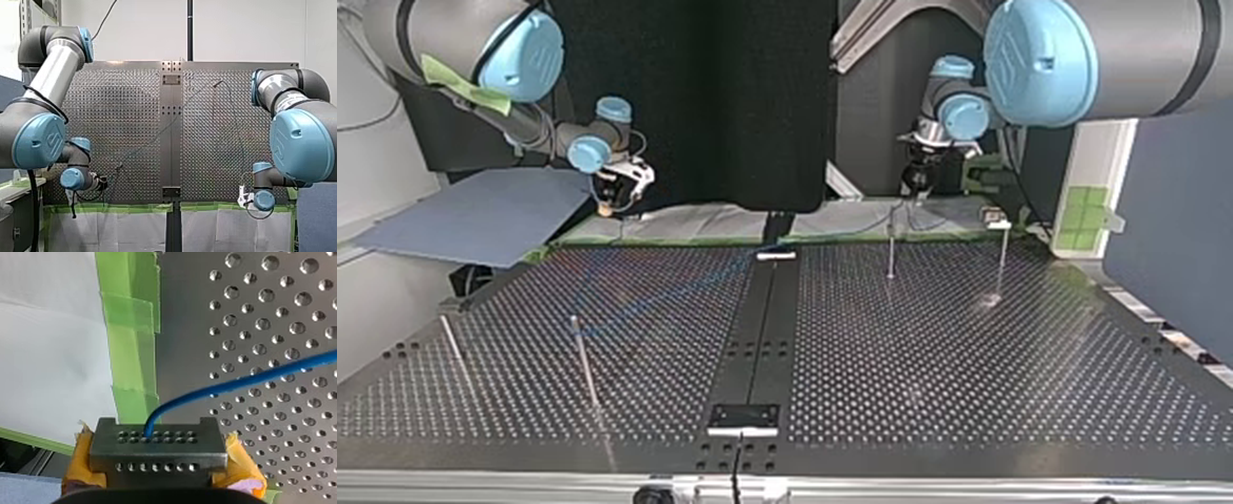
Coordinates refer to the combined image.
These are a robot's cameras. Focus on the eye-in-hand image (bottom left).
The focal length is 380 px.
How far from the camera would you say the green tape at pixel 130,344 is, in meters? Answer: The camera is 0.296 meters from the green tape at pixel 130,344.
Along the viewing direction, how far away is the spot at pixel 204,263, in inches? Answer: I'd estimate 9.1 inches.
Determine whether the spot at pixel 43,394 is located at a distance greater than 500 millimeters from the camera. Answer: no
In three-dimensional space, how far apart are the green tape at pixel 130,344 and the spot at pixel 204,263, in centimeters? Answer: ~9.2 centimeters
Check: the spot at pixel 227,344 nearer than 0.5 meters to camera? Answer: yes
